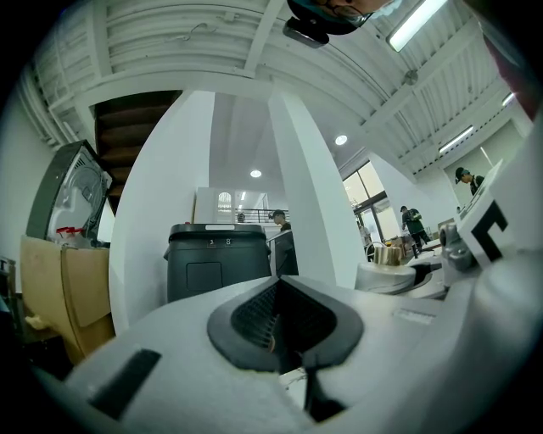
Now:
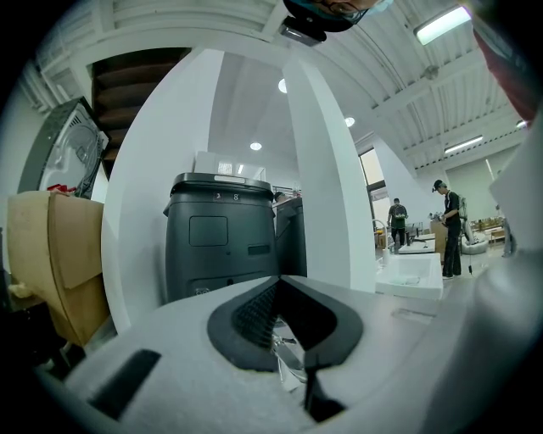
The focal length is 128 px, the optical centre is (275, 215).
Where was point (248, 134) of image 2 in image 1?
[247, 163]
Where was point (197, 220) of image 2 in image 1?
[193, 267]
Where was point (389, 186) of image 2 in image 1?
[390, 196]
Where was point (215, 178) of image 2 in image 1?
[207, 227]
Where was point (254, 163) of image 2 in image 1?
[256, 189]
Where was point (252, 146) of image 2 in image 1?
[252, 174]
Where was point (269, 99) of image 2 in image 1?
[264, 127]
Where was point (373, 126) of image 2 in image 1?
[364, 142]
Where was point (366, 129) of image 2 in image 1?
[358, 145]
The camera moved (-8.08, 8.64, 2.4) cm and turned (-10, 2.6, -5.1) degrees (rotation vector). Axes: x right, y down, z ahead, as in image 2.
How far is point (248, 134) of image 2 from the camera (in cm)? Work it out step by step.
In image 1: (247, 163)
Lens distortion: too large to triangulate
Depth ≈ 460.1 cm
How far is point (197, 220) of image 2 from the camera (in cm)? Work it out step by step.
In image 1: (193, 267)
Lens distortion: too large to triangulate
Depth ≈ 47.5 cm
